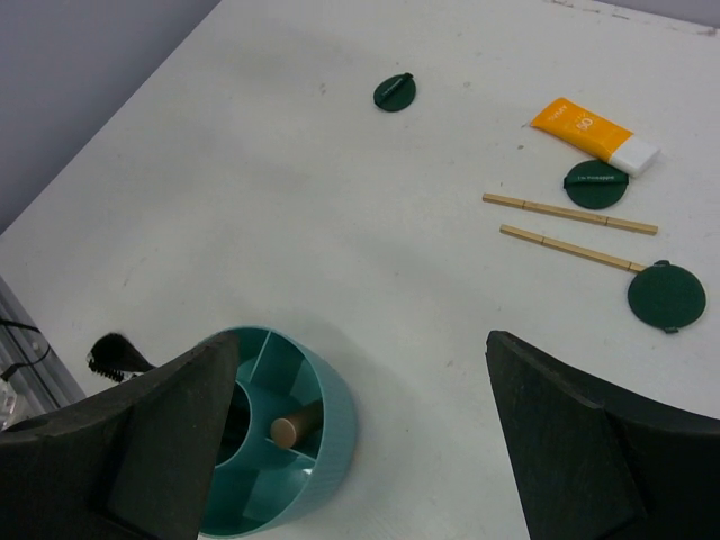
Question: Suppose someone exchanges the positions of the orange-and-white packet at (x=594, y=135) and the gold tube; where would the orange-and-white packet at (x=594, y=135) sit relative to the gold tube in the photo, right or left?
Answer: left

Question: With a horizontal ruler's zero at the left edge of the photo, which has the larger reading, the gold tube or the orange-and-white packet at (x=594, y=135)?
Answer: the orange-and-white packet

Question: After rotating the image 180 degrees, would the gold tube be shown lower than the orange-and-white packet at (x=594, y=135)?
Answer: no

